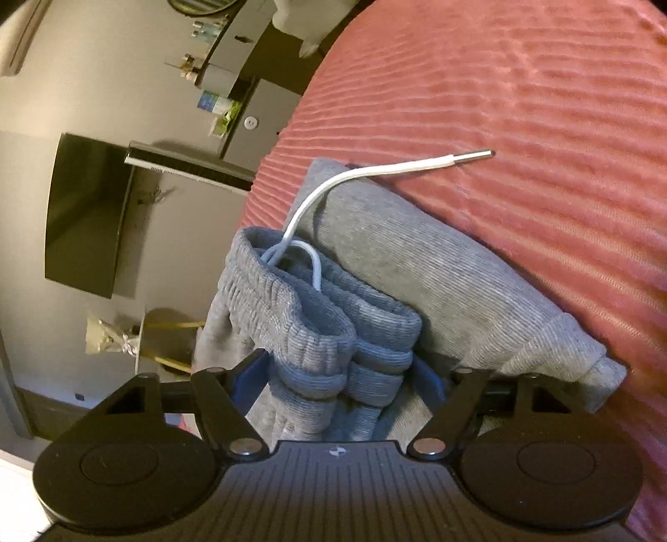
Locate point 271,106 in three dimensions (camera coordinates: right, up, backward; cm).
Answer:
(-30.3, 79.2, -119.6)

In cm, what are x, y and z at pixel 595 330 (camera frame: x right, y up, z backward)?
(10.4, -1.8, -9.5)

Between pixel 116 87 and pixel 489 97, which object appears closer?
pixel 489 97

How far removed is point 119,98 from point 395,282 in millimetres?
1900

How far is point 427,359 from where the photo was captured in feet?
0.430

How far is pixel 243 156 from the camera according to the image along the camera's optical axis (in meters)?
1.279

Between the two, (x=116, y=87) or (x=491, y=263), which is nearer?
(x=491, y=263)

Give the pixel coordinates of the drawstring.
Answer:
(375,171)

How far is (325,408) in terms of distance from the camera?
11.8 centimetres

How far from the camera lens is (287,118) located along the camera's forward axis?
1.255 m

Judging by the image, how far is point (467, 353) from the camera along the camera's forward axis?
111mm

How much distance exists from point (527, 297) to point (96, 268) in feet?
7.394

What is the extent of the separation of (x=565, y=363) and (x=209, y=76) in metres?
1.498

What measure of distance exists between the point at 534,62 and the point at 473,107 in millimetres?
60

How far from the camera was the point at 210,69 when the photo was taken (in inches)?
40.10

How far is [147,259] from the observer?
1796 mm

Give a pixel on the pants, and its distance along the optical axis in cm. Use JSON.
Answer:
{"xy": [438, 267], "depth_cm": 13.2}

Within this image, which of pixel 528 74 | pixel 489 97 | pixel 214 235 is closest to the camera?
pixel 528 74

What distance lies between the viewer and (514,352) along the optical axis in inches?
3.58
